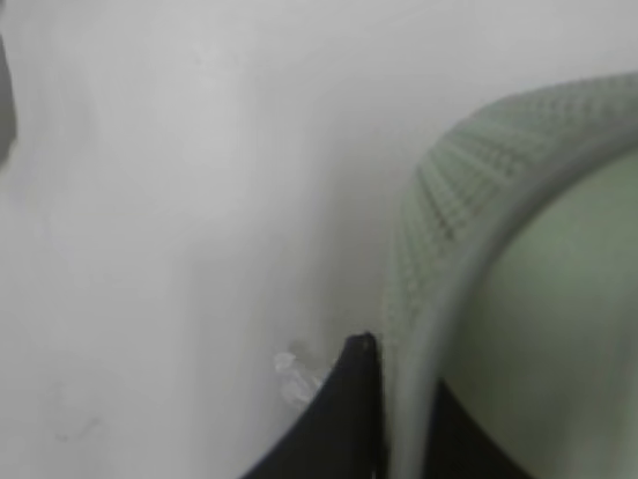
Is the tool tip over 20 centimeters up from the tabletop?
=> No
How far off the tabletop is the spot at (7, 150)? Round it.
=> 0 centimeters
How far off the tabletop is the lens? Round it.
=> 20 centimeters
